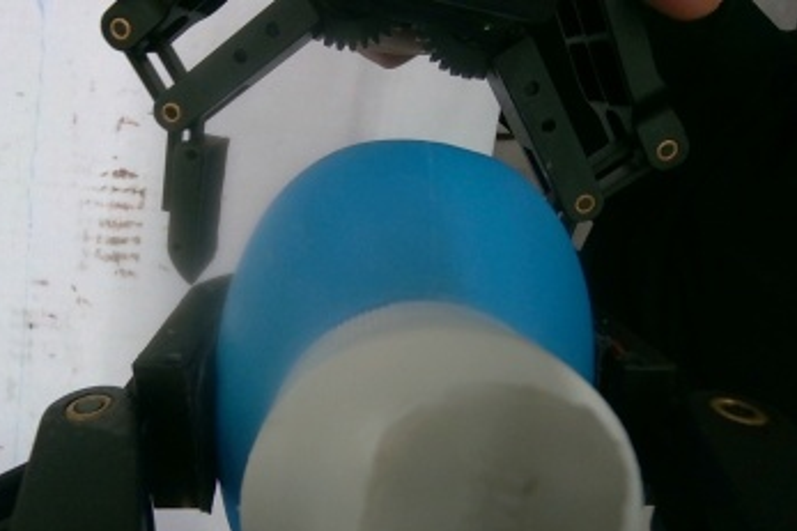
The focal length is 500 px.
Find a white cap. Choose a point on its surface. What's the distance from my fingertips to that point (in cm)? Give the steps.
Where the fingertips would meet: at (371, 309), depth ≈ 11.4 cm
White cap: at (442, 442), depth ≈ 5.0 cm
Ahead = object depth - fingertip depth = 5.0 - 11.4 = -6.4 cm
Right of the fingertips ≈ 0.2 cm
Down from the fingertips ≈ 0.9 cm
Straight-line distance = √(ahead² + right² + down²) = √((-6.4)² + 0.2² + 0.9²) = 6.5 cm
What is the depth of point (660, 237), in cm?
39.5
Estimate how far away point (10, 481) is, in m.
0.067
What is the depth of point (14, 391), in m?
0.352
